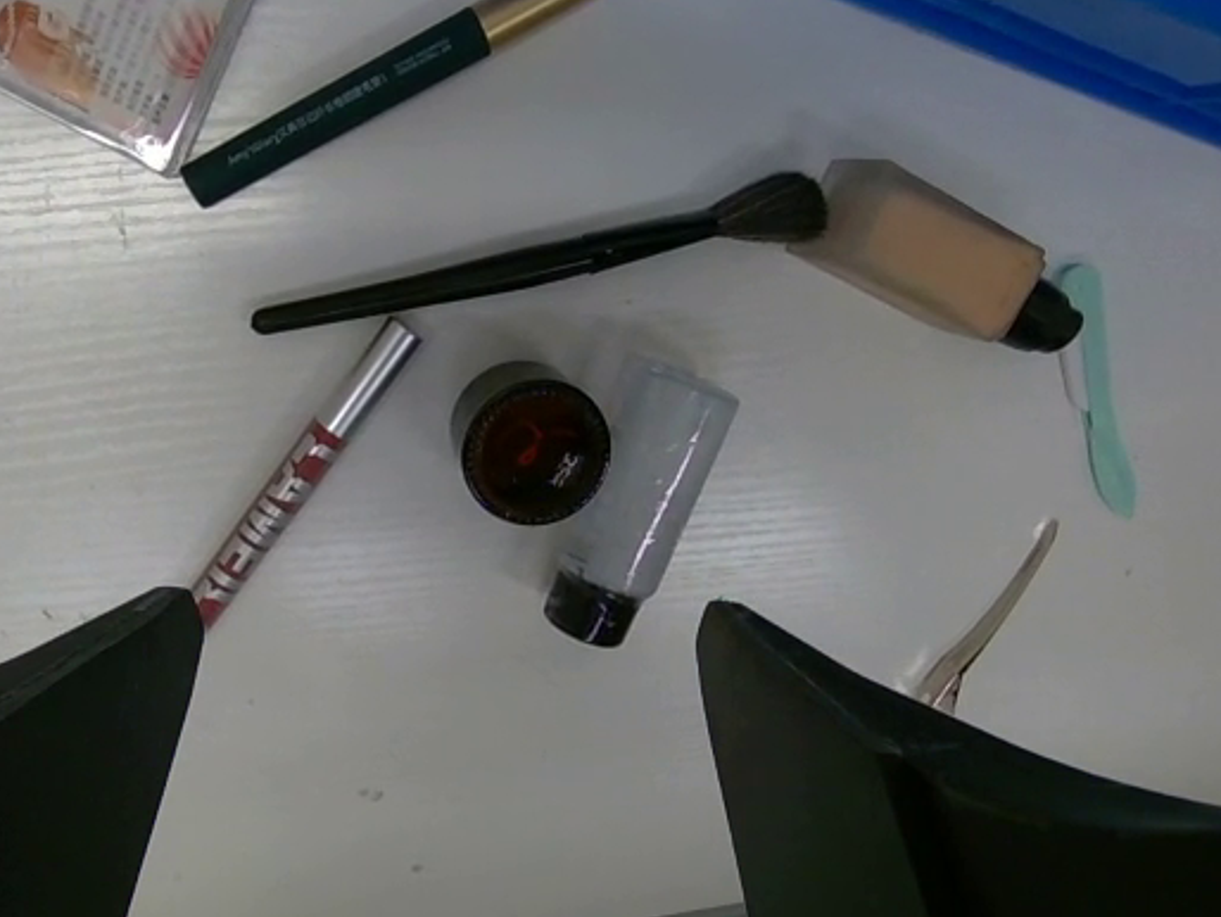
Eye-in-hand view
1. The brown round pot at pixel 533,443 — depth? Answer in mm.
around 277 mm
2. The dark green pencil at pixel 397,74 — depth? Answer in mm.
around 255 mm
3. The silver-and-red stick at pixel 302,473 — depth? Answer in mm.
around 289 mm
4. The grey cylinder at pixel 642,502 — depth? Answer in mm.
around 290 mm
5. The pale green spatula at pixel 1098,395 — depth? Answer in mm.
around 336 mm
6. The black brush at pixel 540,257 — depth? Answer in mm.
around 280 mm
